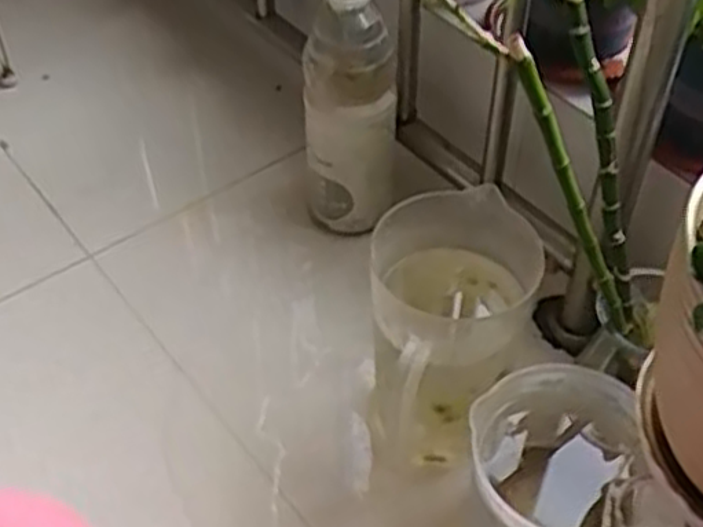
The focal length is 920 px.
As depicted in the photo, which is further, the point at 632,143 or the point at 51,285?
the point at 51,285

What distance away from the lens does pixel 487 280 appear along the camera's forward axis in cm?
79.2

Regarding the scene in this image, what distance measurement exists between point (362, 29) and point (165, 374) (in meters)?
0.375

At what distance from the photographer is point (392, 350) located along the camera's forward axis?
686 mm

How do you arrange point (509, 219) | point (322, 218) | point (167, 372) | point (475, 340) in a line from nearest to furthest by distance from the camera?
1. point (475, 340)
2. point (509, 219)
3. point (167, 372)
4. point (322, 218)

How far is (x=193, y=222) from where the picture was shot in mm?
1040

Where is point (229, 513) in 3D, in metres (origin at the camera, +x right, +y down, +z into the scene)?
(-0.104, 0.212, 0.786)

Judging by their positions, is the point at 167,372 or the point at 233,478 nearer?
the point at 233,478

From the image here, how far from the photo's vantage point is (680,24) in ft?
2.106

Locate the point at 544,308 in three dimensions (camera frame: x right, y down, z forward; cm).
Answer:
(19.4, 4.6, 92.3)

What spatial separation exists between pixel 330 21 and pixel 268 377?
35.3 centimetres

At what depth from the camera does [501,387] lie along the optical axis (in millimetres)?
716

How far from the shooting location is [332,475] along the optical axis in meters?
0.817

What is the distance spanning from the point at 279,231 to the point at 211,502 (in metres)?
0.353

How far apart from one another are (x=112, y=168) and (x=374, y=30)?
59.3cm

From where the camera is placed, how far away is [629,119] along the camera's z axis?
2.326ft

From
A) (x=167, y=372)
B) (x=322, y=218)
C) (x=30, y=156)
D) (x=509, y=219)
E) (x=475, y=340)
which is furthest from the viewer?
(x=30, y=156)

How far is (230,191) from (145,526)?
42.7 cm

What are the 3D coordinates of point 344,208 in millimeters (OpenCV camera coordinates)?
(-7, -59, 977)

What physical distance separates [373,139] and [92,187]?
0.539 meters

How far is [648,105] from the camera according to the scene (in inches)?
27.51

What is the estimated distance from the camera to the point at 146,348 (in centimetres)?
91.9
